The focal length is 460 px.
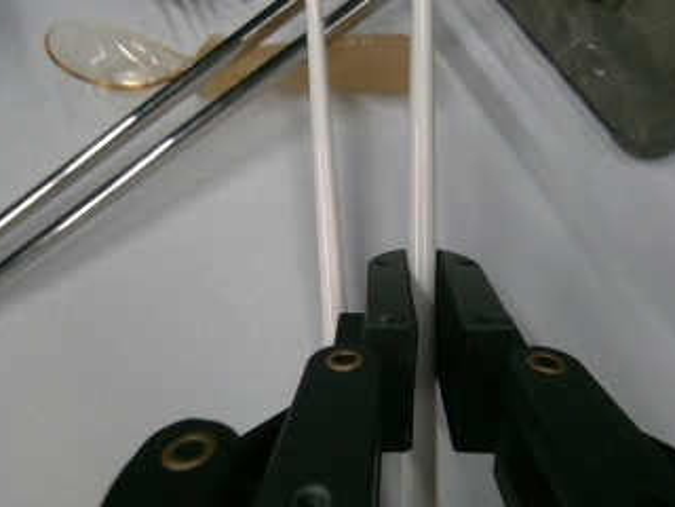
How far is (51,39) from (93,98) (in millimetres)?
22

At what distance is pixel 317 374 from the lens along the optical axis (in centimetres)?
6.6

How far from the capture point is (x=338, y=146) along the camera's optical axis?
0.154 meters

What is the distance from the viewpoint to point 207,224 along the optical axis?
148mm

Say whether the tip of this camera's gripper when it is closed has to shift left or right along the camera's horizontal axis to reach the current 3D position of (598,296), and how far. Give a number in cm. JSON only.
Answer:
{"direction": "right", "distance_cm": 5.6}

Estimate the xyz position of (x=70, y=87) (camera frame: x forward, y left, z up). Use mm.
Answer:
(178, 99, 62)

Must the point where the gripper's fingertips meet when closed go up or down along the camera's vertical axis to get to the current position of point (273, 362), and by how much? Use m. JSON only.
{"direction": "down", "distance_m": 0.022}

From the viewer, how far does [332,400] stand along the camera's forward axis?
6.1 centimetres

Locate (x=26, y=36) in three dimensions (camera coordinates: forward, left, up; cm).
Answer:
(19.2, 12.4, 8.6)

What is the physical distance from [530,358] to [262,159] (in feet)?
0.373

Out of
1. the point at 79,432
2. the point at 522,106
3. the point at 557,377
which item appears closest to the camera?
the point at 557,377

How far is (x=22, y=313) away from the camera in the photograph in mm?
144

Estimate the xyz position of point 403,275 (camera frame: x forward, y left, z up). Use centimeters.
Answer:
(9.2, -1.4, -0.4)

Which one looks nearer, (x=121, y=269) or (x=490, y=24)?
(x=121, y=269)

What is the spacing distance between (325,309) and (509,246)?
0.057 metres

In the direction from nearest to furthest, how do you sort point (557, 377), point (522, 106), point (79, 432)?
point (557, 377), point (79, 432), point (522, 106)

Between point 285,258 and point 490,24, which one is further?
point 490,24

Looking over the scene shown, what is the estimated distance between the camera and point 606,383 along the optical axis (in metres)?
0.115

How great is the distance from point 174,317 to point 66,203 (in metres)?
0.058

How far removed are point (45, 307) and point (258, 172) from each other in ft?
0.250

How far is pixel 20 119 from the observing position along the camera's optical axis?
17.5 centimetres

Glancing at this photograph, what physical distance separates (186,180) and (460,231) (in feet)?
0.299

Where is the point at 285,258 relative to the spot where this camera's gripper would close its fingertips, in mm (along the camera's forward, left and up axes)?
(29, 33, 7)

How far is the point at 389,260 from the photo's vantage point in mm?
99

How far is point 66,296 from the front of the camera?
0.145 m

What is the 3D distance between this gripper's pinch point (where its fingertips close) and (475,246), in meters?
0.035

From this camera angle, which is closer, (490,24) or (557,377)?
(557,377)
